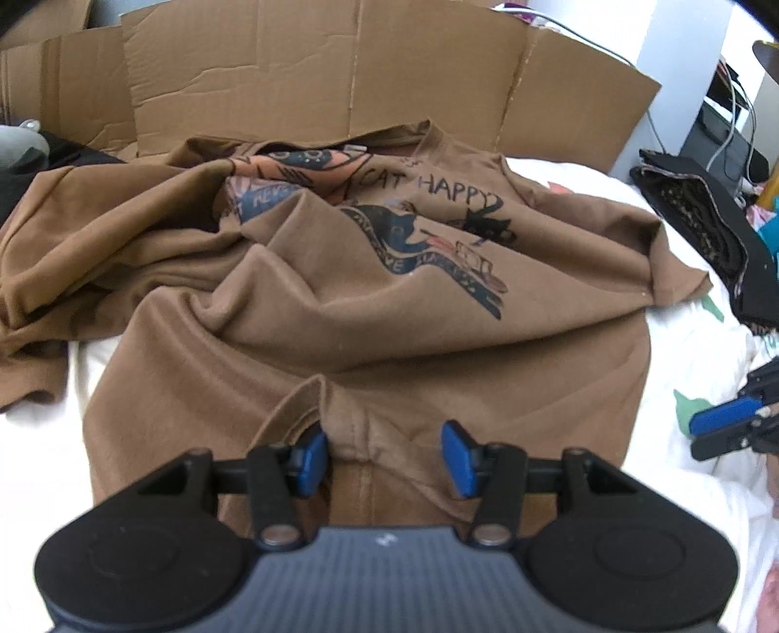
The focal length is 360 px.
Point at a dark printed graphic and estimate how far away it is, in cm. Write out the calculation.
Position in the image: (388, 229)
Edge pixels: (343, 207), (502, 303)
Size in the image = √((502 − 343)² + (303 − 207)²) = 186 px
Actual size ≈ 9.7 cm
Distance from the camera = focal length × actual size ÷ size in the image = 360 × 9.7 ÷ 186 = 18.8 cm
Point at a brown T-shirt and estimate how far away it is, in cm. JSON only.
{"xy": [374, 295], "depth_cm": 15.0}
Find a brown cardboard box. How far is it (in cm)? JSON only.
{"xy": [304, 71], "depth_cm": 36.1}
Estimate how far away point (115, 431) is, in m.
0.11
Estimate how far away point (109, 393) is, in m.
0.12
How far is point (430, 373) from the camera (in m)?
0.18
